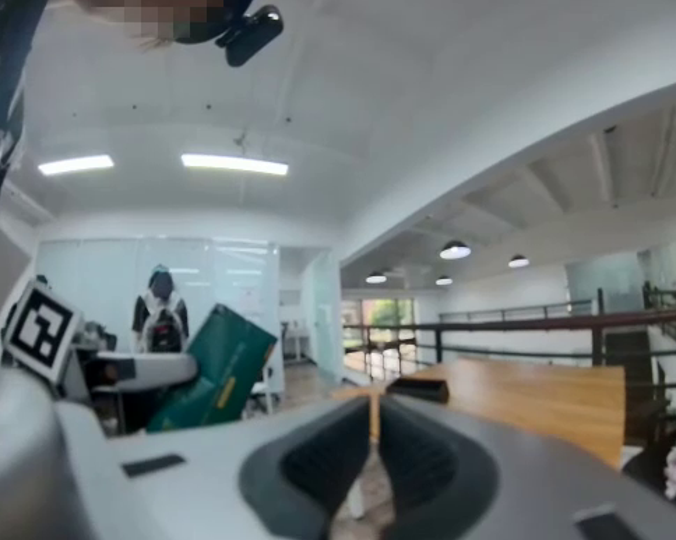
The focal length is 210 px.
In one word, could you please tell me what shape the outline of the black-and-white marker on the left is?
Square
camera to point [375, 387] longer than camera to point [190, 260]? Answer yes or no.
no
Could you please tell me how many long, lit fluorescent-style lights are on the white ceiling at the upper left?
There are two long lit lights on the ceiling there.
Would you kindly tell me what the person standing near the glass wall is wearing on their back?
It is a backpack.
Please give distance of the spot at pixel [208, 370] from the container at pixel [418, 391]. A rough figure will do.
around 0.6 m
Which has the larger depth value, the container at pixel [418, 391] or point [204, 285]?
point [204, 285]
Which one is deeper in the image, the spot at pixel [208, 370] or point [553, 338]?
point [553, 338]
